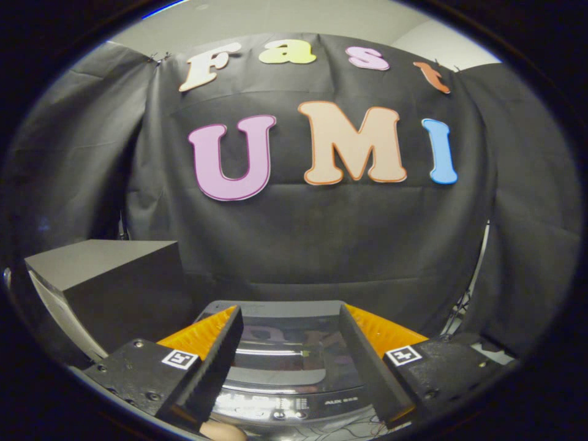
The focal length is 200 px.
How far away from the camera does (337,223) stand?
10.16 inches

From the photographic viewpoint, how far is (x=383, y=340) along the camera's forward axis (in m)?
0.082

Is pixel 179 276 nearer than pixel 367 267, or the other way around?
pixel 179 276

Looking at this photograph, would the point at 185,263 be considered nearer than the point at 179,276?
No

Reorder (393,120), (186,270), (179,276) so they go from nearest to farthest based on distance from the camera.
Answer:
(179,276) → (393,120) → (186,270)

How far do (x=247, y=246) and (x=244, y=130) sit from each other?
184mm

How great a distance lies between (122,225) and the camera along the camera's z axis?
259 millimetres

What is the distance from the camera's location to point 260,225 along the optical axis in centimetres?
26.6

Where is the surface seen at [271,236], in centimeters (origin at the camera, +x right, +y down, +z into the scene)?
(-3.1, 2.5, 26.7)

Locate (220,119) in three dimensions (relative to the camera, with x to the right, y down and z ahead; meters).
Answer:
(-0.103, -0.164, 0.237)

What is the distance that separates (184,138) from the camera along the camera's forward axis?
0.245m

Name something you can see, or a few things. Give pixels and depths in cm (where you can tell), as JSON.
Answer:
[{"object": "washing machine", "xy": [290, 405]}, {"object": "dark box-shaped block", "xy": [112, 278]}, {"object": "black cloth wall", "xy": [302, 245], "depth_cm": 26.6}]

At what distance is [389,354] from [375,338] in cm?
2.6

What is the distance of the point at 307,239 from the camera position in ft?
0.868

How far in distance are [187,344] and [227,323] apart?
0.036 m

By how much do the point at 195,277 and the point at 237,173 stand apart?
202mm

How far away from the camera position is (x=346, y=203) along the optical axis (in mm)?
252

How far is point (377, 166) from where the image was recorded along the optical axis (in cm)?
23.8
